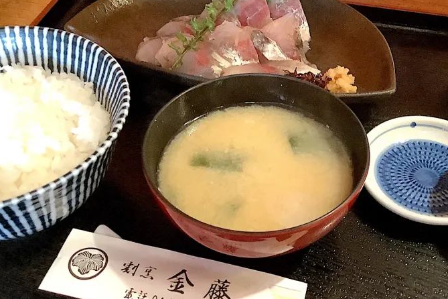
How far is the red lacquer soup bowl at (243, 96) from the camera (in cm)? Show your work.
Edges: (142, 165), (368, 165)
True size ≈ 11.3 cm
Size in the image = 368 − 142 = 226 px
Focal length ≈ 600 px
Distance from the camera = focal length × true size / size in the image = 600 × 11.3 / 226 = 30.0 cm
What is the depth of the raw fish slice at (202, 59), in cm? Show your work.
Edges: (177, 70), (222, 70)
True size ≈ 2.9 cm
Size in the image = 222 − 177 = 45 px
Distance from the camera = focal length × true size / size in the image = 600 × 2.9 / 45 = 38.7 cm
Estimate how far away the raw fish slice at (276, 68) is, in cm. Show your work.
Edges: (224, 70), (318, 69)
True size ≈ 6.1 cm
Size in the image = √((318 − 224)² + (70 − 69)²) = 94 px
Distance from the camera = focal length × true size / size in the image = 600 × 6.1 / 94 = 38.9 cm
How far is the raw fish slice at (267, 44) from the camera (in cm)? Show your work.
Edges: (252, 30), (277, 60)
True size ≈ 2.7 cm
Size in the image = √((277 − 252)² + (60 − 30)²) = 39 px
Distance from the camera = focal length × true size / size in the image = 600 × 2.7 / 39 = 41.5 cm
